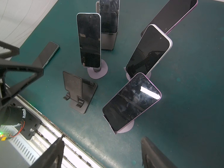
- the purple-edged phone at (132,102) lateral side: Right
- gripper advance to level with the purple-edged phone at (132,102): 129 mm
